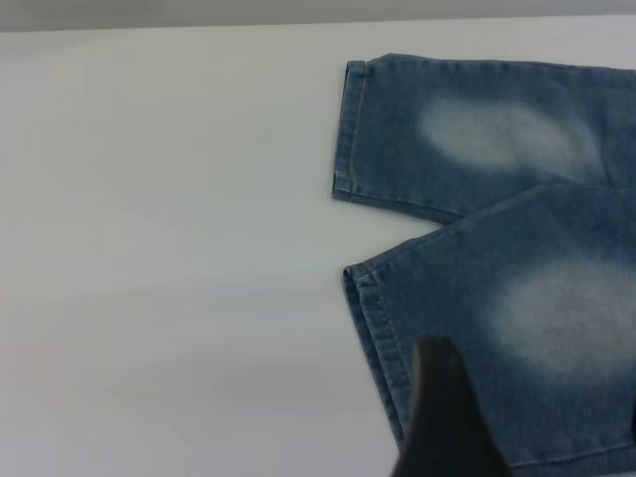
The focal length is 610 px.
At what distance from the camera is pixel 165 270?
50.2 cm

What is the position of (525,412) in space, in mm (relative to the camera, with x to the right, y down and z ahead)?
(140, 117, 429)

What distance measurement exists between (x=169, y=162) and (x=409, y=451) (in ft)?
1.72

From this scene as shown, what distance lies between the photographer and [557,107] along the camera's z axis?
2.013ft

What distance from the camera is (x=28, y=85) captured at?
626mm

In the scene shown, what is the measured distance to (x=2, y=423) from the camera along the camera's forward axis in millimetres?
427

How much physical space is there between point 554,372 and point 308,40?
0.44 metres

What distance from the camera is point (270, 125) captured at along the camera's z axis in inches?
23.75

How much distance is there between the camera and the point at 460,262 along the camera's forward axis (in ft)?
1.64

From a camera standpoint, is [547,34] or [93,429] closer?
[93,429]

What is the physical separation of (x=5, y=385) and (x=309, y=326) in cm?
22.4

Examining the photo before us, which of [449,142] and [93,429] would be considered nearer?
[93,429]

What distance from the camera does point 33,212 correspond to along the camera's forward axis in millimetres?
533

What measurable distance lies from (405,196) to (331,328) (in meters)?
0.15

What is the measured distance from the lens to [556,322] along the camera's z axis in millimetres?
472

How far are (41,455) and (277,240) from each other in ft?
0.77

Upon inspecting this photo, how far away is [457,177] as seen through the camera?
562 millimetres

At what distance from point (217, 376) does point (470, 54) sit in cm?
45.1

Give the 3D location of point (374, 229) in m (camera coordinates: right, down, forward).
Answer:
(0.043, -0.014, 0.534)

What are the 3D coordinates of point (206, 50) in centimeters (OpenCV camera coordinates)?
(-12.9, -21.3, 66.7)
